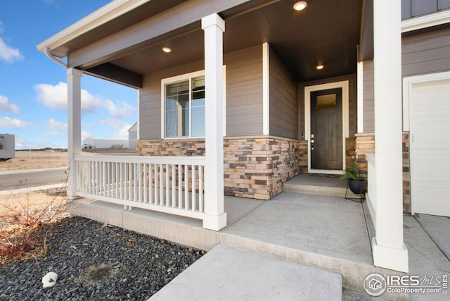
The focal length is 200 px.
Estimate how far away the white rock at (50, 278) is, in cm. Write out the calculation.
Endpoints: (41, 279), (57, 279)
Physical size ≈ 14.9 cm
Apparent size = 57 − 41 = 16 px
Distance from the camera = focal length × physical size ÷ apparent size = 200 × 14.9 ÷ 16 = 186.2 cm
